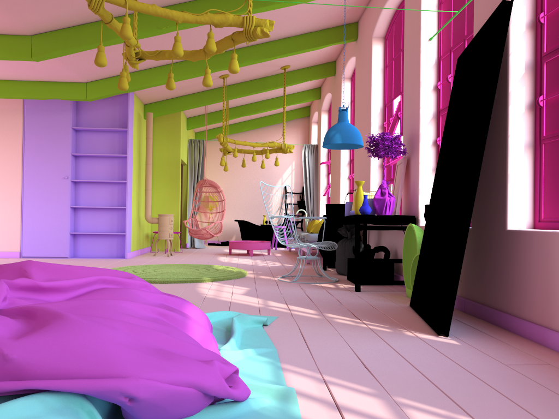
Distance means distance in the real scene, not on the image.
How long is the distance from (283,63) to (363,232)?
4.11 metres

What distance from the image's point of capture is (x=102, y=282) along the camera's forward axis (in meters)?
2.42

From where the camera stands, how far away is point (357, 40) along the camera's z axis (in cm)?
821

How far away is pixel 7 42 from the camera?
19.1 feet

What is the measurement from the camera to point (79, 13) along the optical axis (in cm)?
564

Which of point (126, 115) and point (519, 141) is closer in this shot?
point (519, 141)

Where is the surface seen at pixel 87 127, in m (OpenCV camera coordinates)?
(-3.53, -1.61, 8.88)

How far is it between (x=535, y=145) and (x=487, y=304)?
122cm

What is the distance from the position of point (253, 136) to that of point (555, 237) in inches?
469

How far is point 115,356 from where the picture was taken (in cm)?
151

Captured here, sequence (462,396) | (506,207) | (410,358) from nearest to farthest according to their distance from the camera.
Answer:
(462,396) < (410,358) < (506,207)

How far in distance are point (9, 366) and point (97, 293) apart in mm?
899

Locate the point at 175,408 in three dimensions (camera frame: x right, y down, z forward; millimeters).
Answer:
(-341, 635, 1589)

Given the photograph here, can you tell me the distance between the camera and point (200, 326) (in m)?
2.38

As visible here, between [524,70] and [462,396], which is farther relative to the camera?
[524,70]

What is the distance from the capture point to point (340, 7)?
24.3ft

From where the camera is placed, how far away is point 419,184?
5.22m

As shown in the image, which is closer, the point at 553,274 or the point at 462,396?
the point at 462,396

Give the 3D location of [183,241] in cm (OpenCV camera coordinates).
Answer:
(-244, 67, 1225)

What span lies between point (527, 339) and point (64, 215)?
305 inches

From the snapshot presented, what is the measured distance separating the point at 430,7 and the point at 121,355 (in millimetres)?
5065

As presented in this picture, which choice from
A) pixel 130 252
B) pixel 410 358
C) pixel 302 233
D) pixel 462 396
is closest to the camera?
pixel 462 396

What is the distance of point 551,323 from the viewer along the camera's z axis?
292 cm
